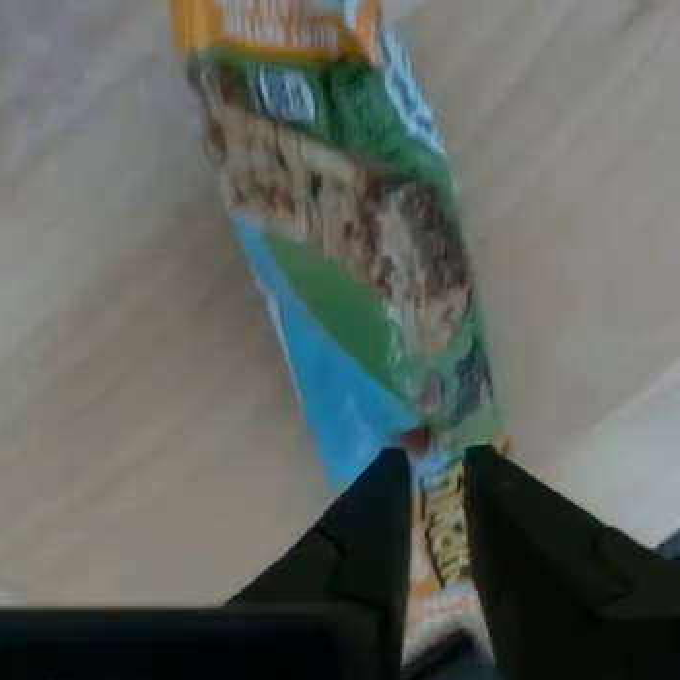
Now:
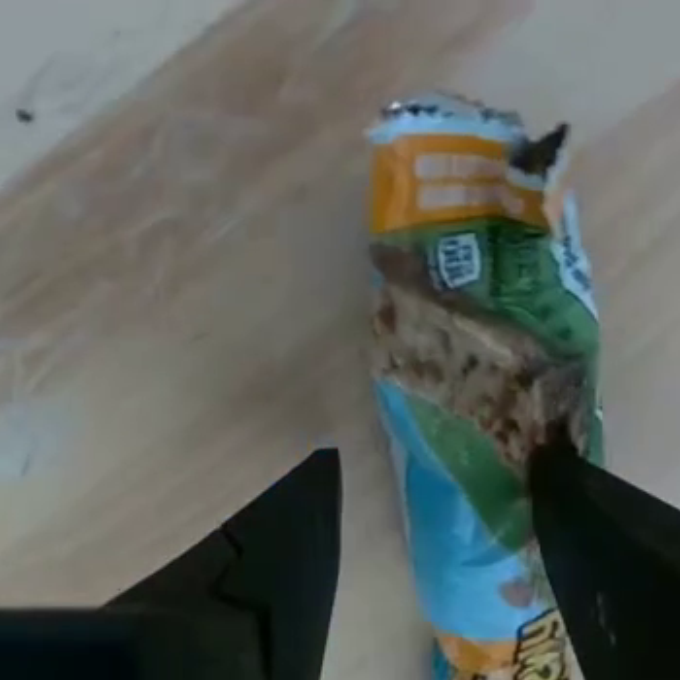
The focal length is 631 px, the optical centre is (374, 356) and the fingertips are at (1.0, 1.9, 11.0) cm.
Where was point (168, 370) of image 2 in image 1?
[38, 252]
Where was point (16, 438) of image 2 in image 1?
out of view
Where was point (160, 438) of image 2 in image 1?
[41, 319]
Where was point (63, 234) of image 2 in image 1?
out of view
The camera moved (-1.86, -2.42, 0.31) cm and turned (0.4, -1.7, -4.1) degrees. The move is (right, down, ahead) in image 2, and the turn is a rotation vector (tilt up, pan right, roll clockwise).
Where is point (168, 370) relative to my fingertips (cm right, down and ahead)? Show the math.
Same point in image 1: (38, 252)
Lens distortion: small
Without the rotation = (38, 252) rotated by (-0.4, 1.7, 4.1) degrees = (70, 235)
Disparity in y = 235 - 370 = -135 px
Pixels from centre = 235 - 356 = -121 px
Depth = (focal length * move down - pixels from centre * move ahead) / disparity = (631 * (-2.42) - (-121) * 0.31) / (-135) = (-1527.02 - (-37.51)) / (-135) = -1489.51 / (-135) = 11.0 cm
Right of the camera = (x - centre x) * depth / focal length = (168 - 374) * 11.0 / 631 = -3.6 cm
Down from the camera = (y - centre y) * depth / focal length = (370 - 356) * 11.0 / 631 = 0.2 cm
From the fingertips = (right, down, depth) - fingertips = (-3.6, 0.2, 11.0) - (1.0, 1.9, 11.0) = (-4.6, -1.7, 0.0) cm
If I closed now, would that point be between the fingertips? maybe
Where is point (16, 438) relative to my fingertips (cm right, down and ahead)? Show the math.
Same point in image 1: out of view, so can't triangulate
Estimated depth ~ 10.9 cm
Right of the camera = (x - centre x) * depth / focal length = (16 - 374) * 10.9 / 631 = -6.2 cm
Down from the camera = (y - centre y) * depth / focal length = (438 - 356) * 10.9 / 631 = 1.4 cm
From the fingertips = (right, down, depth) - fingertips = (-6.2, 1.4, 10.9) - (1.0, 1.9, 11.0) = (-7.2, -0.5, -0.1) cm
If I closed now, would that point be between the fingertips? no
